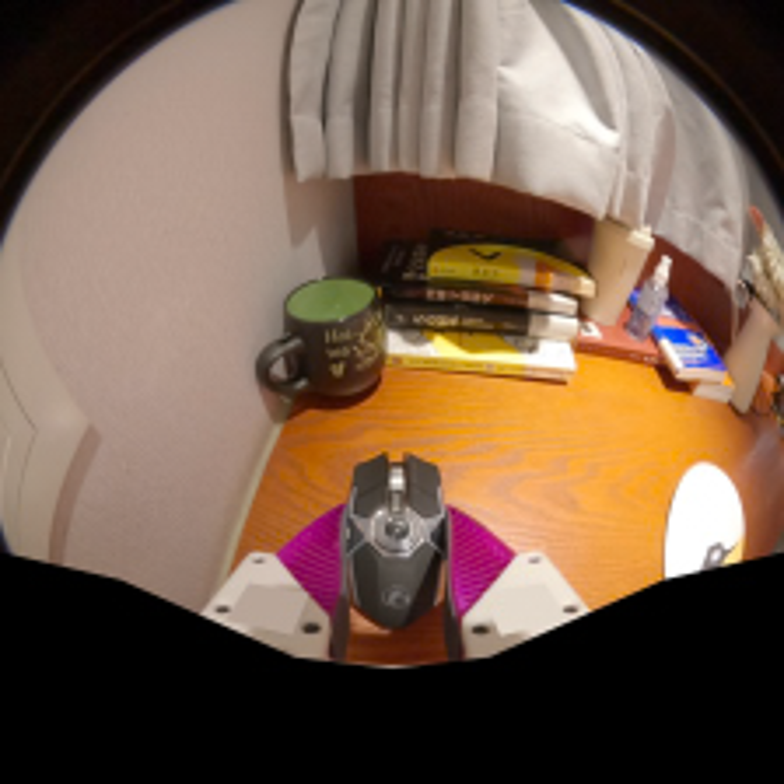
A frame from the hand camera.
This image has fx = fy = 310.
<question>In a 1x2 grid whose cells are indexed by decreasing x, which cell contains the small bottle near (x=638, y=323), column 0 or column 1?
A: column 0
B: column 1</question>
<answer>A</answer>
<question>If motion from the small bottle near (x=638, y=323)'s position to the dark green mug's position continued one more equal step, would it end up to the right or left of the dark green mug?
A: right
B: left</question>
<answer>B</answer>
